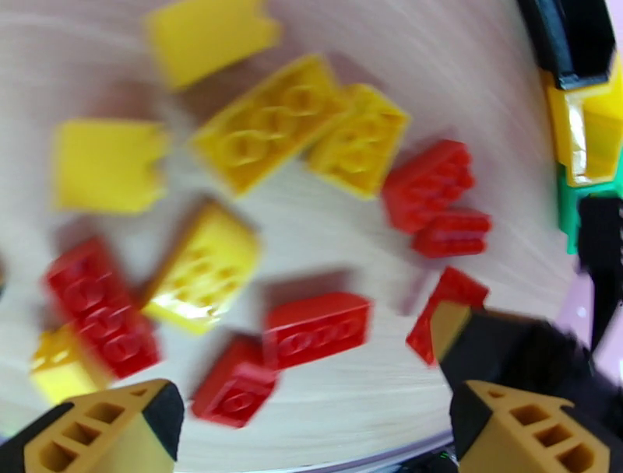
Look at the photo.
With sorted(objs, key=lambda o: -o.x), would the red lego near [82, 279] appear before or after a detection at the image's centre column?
after
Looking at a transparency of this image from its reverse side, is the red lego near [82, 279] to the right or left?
right
